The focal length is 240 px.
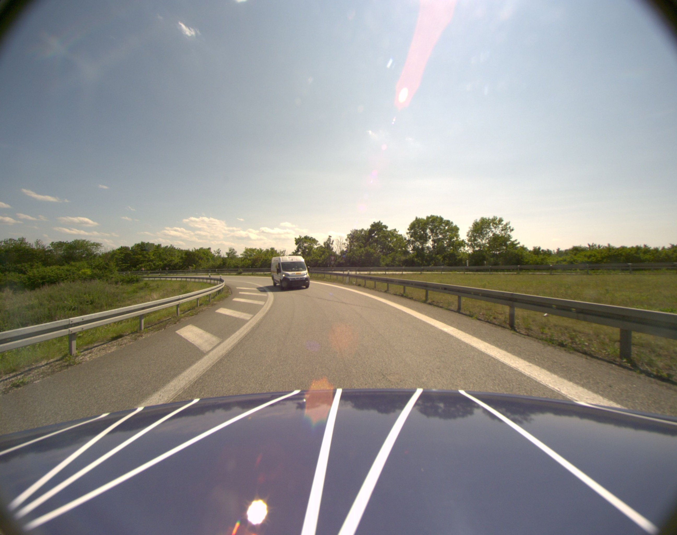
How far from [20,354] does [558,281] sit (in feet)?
69.9

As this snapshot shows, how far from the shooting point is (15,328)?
69.7ft

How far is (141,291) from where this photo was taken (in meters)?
34.0

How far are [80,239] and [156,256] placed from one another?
72.3 ft

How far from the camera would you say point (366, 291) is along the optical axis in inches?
555

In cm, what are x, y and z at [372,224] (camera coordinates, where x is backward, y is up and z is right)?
(-4958, 950, 678)

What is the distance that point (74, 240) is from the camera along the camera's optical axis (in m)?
74.5

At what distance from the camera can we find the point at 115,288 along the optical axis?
31658mm

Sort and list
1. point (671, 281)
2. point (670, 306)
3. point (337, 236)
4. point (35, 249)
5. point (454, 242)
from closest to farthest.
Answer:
point (670, 306), point (671, 281), point (454, 242), point (337, 236), point (35, 249)

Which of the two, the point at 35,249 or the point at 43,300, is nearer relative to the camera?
the point at 43,300

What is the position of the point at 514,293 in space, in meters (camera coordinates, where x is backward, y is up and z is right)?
(-11.07, -1.09, 8.12)

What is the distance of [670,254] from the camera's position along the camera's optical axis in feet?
77.8

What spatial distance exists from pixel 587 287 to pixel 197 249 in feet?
294

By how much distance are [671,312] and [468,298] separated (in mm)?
5474

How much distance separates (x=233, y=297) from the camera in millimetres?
15182

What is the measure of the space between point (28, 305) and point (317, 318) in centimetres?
3477

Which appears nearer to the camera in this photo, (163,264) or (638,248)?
(638,248)

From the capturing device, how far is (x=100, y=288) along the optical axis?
31.0 meters

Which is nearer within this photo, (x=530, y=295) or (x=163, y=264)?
(x=530, y=295)

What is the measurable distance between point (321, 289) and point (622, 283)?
16.6m

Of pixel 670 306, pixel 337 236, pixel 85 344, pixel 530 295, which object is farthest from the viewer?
pixel 337 236

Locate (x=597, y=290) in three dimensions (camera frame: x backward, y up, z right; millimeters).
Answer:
(-10390, -897, 11250)

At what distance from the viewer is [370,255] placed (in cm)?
4249
